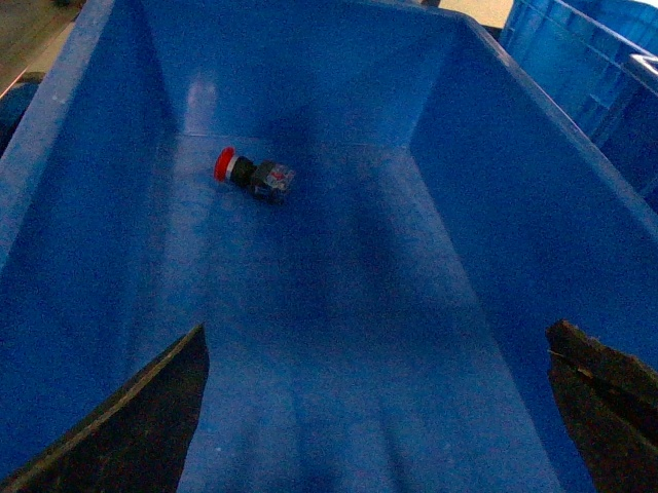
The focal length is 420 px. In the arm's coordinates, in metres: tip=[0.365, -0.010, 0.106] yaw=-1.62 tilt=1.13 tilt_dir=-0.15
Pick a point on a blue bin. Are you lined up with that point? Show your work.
Blue bin: pixel (377, 308)
Where the gripper would land if it went straight down: (288, 465)
Gap right in the image ≈ 0.078 m
Gap up in the image ≈ 0.132 m
Image right, in the arm's axes = (cos(yaw), sin(yaw)) = (cos(-1.62), sin(-1.62)) = (-0.049, -0.999)
Image up, in the arm's axes = (-sin(yaw), cos(yaw)) = (0.999, -0.049)
Move = gap right × image right + gap up × image up = 0.078 × (-0.049, -0.999) + 0.132 × (0.999, -0.049) = (0.128, -0.084) m
Target = tip + move = (0.365, -0.010) + (0.128, -0.084) = (0.493, -0.094) m
Distance to move = √(0.128² + (-0.084)²) = 0.153 m
Lined up (within 0.02 m)? 0.153 ≥ 0.02, so no
